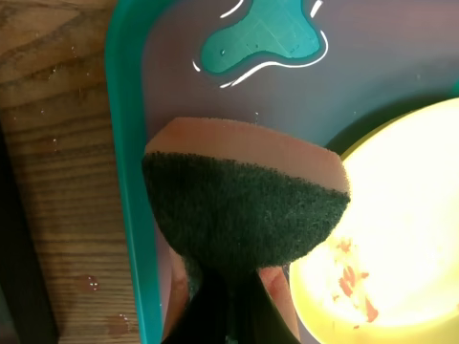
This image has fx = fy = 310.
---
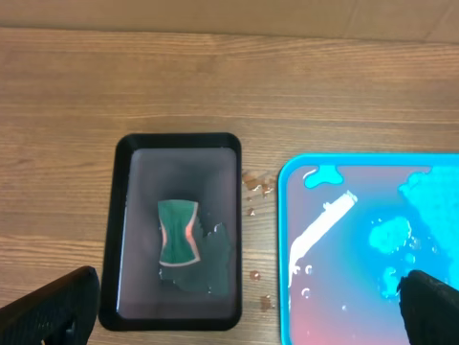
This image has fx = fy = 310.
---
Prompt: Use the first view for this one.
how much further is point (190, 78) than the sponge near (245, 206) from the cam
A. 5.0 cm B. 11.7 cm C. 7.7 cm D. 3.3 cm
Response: C

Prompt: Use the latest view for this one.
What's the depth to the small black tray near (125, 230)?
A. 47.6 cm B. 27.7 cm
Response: A

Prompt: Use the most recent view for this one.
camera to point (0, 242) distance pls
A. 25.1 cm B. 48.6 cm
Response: B

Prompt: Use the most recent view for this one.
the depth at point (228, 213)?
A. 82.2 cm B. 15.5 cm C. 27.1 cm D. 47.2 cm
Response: D

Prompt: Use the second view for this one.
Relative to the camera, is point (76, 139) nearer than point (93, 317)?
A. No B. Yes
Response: A

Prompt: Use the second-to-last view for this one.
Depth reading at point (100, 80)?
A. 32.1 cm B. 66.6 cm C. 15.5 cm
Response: C

